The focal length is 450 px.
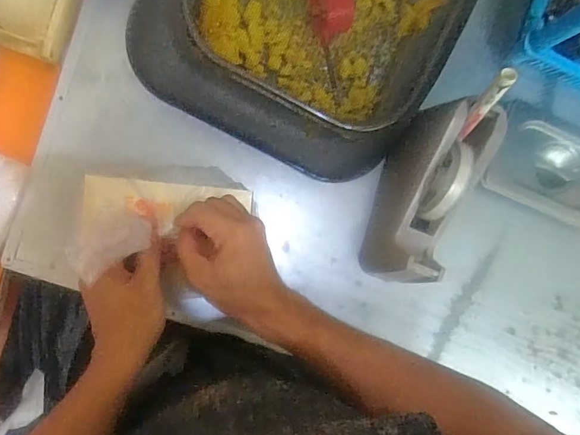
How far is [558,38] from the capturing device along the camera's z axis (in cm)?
57.0

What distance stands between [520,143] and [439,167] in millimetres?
158

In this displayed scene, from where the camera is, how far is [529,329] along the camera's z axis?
627 mm

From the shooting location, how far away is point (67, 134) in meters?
0.49

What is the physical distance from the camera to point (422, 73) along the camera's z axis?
55.6cm

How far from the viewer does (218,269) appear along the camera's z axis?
38.8 cm

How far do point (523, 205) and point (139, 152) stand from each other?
18.90 inches

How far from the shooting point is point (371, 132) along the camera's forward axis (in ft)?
1.83

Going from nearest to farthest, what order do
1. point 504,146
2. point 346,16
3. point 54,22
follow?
point 54,22, point 346,16, point 504,146

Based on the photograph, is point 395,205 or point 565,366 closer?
point 395,205

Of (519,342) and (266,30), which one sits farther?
(519,342)

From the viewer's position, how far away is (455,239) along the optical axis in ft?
1.93

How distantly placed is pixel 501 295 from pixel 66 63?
0.60m

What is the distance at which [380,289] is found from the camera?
1.892ft

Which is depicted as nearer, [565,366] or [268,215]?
[268,215]

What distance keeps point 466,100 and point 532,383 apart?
386 millimetres

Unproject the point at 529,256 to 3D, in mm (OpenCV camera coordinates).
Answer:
(304, 53, 623)

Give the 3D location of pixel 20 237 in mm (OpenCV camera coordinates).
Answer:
(-306, 22, 479)

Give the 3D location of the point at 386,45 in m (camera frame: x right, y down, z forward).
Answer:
(0.109, -0.199, 0.570)

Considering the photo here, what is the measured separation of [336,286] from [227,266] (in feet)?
0.72

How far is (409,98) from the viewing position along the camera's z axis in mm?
550

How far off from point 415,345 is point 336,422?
0.36 meters

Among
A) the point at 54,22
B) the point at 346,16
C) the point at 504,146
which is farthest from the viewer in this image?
the point at 504,146
